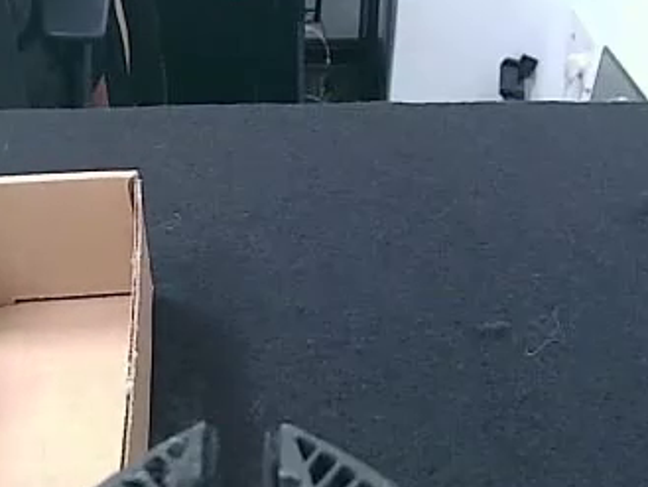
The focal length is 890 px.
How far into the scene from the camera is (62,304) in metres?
0.32

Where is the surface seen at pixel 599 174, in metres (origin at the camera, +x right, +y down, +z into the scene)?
(0.107, -0.027, 0.356)

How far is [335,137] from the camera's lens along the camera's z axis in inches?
15.16

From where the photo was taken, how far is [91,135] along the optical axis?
397 mm

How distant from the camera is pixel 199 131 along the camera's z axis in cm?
39.4

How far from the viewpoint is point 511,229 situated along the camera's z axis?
0.33m

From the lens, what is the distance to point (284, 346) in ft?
0.94

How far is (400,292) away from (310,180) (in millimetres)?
76

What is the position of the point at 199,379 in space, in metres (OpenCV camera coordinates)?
(-0.039, 0.043, 0.277)

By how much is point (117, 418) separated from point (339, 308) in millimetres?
81

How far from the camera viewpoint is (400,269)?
315mm

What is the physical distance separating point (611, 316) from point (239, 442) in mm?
127

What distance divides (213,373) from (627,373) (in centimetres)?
12.7

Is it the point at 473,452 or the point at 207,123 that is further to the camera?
the point at 207,123

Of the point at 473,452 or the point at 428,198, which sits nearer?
the point at 473,452

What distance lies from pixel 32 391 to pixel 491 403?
14.6 centimetres

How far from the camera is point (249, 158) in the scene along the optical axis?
37.3 cm

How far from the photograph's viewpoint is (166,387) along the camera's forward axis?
281 mm

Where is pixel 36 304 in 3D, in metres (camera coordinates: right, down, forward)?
(-0.103, 0.022, 0.316)

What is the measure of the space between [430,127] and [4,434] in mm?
216
